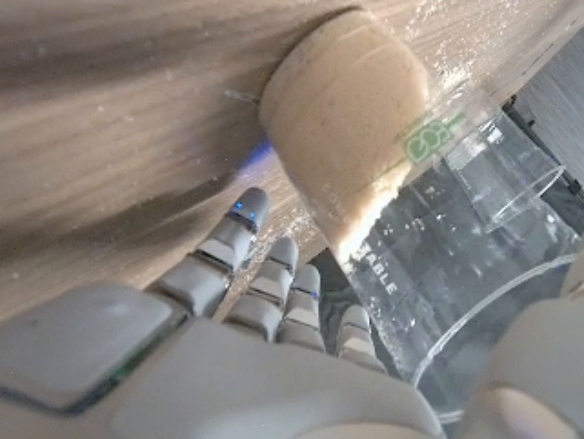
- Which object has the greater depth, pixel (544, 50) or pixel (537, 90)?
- pixel (537, 90)
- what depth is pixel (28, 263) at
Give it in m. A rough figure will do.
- 0.15 m
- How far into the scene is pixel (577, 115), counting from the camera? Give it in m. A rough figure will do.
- 1.80 m
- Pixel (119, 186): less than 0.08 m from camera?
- no
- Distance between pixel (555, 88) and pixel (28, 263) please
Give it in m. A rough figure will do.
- 2.26 m
